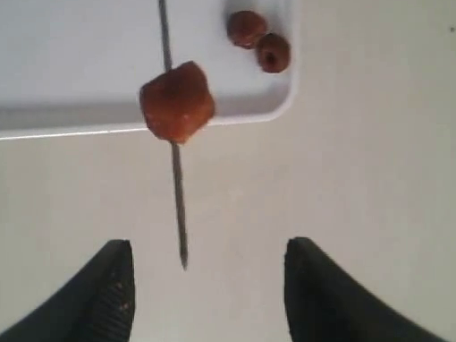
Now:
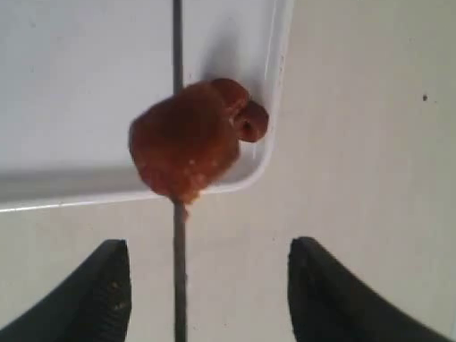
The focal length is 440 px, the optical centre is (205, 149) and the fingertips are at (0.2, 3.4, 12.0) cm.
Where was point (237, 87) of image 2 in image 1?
[256, 20]
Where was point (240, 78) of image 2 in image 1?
[260, 9]
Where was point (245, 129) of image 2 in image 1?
[268, 60]
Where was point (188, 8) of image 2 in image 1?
out of view
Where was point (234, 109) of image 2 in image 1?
[254, 38]
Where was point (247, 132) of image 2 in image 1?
[270, 63]
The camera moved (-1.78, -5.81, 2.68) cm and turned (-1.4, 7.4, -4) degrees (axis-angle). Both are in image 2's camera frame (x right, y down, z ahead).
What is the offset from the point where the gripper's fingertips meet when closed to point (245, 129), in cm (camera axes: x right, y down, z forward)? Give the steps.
Same point in image 1: (268, 60)
Lens distortion: small
Without the rotation = (268, 60) rotated by (1.4, -7.4, 4) degrees = (217, 52)
Parallax in y = 52 - 129 = -77 px
Pixels from centre = 52 - 149 = -97 px
Depth = (focal length * move down - pixels from centre * move ahead) / parallax = (440 * (-5.81) - (-97) * 2.68) / (-77) = (-2556.4 - (-259.96)) / (-77) = -2296.44 / (-77) = 29.8 cm
Right of the camera = (x - centre x) * depth / focal length = (245 - 205) * 29.8 / 440 = 2.7 cm
Down from the camera = (y - centre y) * depth / focal length = (129 - 149) * 29.8 / 440 = -1.4 cm
From the fingertips = (right, down, depth) - fingertips = (2.7, -1.4, 29.8) - (0.2, 3.4, 12.0) = (2.5, -4.8, 17.8) cm
Between the fingers? no
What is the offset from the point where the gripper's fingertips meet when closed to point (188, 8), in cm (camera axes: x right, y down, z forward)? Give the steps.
Same point in image 1: out of view, so can't triangulate
Depth ≈ 26.5 cm
Right of the camera = (x - centre x) * depth / focal length = (188 - 205) * 26.5 / 440 = -1.0 cm
Down from the camera = (y - centre y) * depth / focal length = (8 - 149) * 26.5 / 440 = -8.5 cm
From the fingertips = (right, down, depth) - fingertips = (-1.0, -8.5, 26.5) - (0.2, 3.4, 12.0) = (-1.2, -11.9, 14.5) cm
Between the fingers? no
